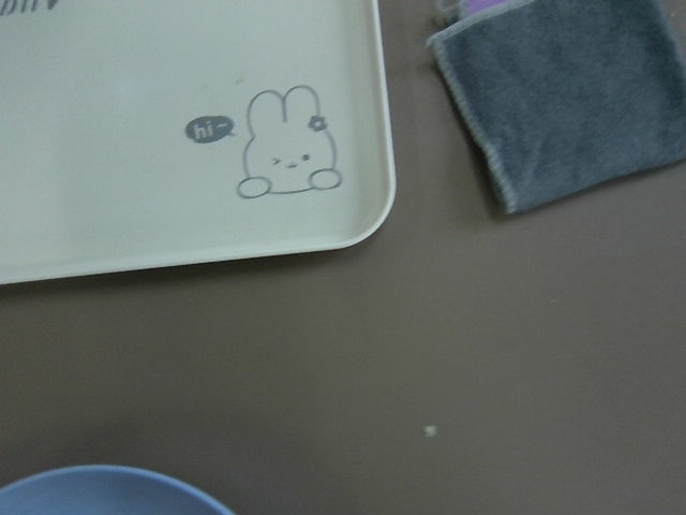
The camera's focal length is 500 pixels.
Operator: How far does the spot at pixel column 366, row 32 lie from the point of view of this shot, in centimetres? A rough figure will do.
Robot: 29 centimetres
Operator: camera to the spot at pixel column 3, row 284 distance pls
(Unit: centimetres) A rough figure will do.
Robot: 28 centimetres
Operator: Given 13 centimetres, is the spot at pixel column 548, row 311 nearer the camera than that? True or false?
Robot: False
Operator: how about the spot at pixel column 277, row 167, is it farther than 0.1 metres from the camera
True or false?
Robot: True
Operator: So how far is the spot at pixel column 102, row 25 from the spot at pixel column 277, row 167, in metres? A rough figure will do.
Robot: 0.14 metres
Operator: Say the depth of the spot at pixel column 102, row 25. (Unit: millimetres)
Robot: 299 millimetres
